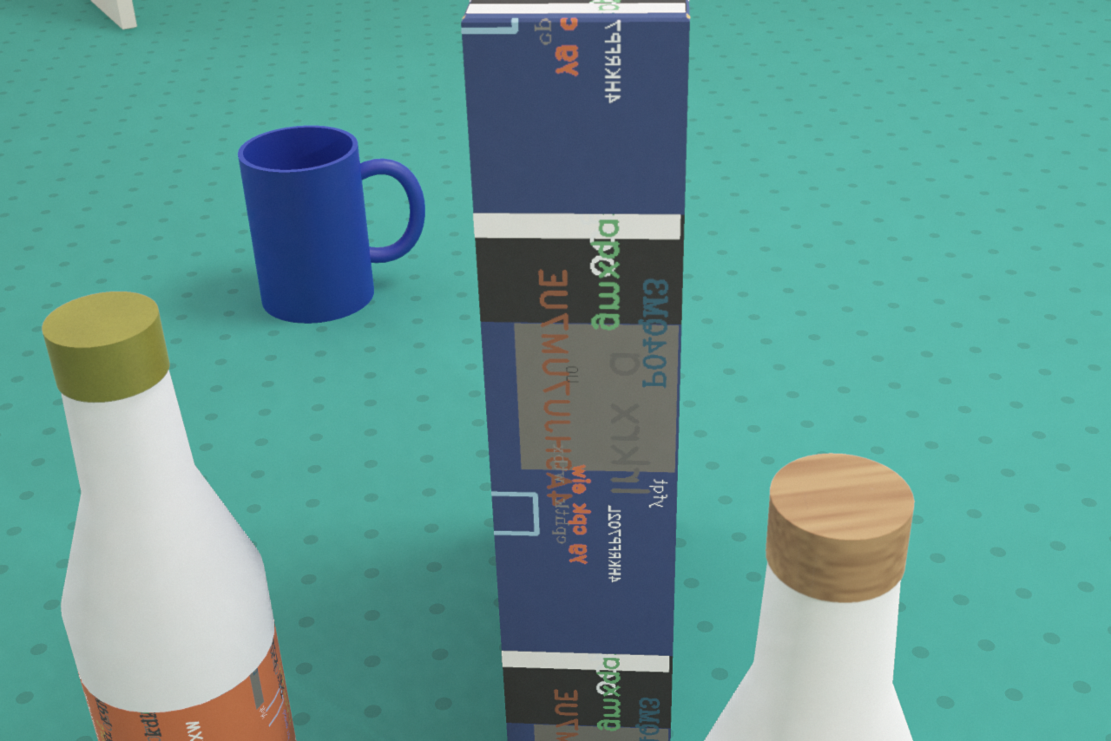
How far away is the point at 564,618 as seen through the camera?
17.50 inches

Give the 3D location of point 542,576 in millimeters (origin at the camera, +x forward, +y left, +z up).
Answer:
(436, 4, -67)

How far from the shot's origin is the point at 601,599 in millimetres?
439

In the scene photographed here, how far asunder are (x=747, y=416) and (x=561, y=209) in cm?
37.7

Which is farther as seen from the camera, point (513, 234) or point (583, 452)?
point (583, 452)

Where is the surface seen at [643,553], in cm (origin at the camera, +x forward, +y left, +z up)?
(42.7, -2.8, -5.8)

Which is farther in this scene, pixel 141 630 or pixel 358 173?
pixel 358 173

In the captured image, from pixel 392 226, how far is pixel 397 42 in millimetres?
392

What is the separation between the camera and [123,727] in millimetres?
401

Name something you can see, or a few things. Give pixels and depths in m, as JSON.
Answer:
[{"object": "bottle", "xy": [155, 548], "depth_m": 0.378}]

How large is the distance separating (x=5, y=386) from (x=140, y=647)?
0.436 m

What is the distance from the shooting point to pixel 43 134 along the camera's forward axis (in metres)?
1.090

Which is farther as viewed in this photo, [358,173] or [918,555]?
[358,173]

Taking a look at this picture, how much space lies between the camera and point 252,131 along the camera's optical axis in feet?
3.558

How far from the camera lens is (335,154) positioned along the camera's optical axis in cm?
82.7

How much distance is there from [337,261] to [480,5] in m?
0.469

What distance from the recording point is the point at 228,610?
1.288 feet

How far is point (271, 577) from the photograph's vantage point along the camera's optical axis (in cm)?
62.1
